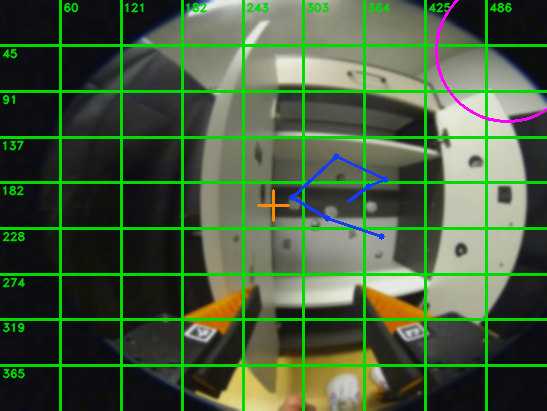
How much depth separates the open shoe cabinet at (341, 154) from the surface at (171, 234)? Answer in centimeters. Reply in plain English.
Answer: The extra depth of the surface at (171, 234) over the open shoe cabinet at (341, 154) is 22.0 centimeters.
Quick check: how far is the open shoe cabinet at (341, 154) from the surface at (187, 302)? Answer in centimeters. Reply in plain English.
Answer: The direct distance between the open shoe cabinet at (341, 154) and the surface at (187, 302) works out to 95.8 centimeters.
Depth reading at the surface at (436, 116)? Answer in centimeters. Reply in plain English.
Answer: The distance between the camera and the surface at (436, 116) comes out to 28.2 centimeters.
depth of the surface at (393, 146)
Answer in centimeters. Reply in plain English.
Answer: The z-distance from the camera to the surface at (393, 146) is 33.0 centimeters.
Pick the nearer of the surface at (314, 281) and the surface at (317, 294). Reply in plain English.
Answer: The nearer to the camera, of the surface at (314, 281) and the surface at (317, 294), is the surface at (317, 294).
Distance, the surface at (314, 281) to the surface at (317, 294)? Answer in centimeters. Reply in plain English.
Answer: The straight-line distance between the surface at (314, 281) and the surface at (317, 294) is 7.7 centimeters.
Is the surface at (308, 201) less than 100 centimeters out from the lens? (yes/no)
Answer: yes
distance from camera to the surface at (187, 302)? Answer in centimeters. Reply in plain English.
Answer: The range from the camera to the surface at (187, 302) is 69.6 centimeters.
